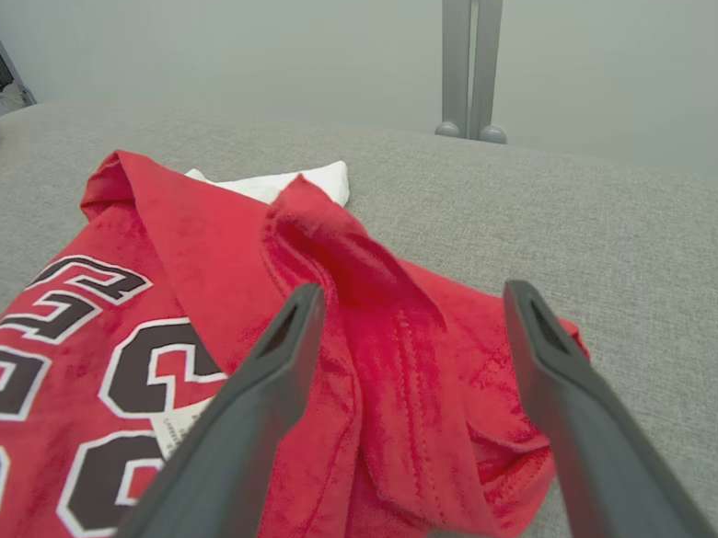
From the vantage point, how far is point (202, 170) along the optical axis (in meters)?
0.344

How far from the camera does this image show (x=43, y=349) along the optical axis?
0.556ft

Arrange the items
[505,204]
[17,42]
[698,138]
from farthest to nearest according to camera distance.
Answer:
1. [17,42]
2. [698,138]
3. [505,204]

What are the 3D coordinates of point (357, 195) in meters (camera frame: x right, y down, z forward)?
(0.000, -0.048, 0.299)

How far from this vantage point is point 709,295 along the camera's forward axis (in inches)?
8.15

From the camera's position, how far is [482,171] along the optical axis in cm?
32.1

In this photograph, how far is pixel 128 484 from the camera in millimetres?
146

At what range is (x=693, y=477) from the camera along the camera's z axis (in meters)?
0.149

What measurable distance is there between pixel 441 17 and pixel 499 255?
474 mm

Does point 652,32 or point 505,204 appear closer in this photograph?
point 505,204

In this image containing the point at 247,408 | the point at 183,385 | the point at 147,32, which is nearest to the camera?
the point at 247,408

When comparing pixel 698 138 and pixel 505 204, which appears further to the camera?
pixel 698 138

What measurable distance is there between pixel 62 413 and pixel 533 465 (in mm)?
151

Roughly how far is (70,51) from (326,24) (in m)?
0.582

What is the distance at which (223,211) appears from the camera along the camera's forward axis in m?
0.217

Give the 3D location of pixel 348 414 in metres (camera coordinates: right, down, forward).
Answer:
(-0.003, 0.040, 0.126)

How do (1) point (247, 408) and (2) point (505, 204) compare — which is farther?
(2) point (505, 204)

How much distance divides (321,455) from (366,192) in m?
0.208

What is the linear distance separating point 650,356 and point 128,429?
0.205m

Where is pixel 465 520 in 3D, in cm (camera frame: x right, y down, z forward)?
(2.7, 6.4, 11.5)

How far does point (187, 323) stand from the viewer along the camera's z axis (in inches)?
7.67

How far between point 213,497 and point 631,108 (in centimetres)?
65.1

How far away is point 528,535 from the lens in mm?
144
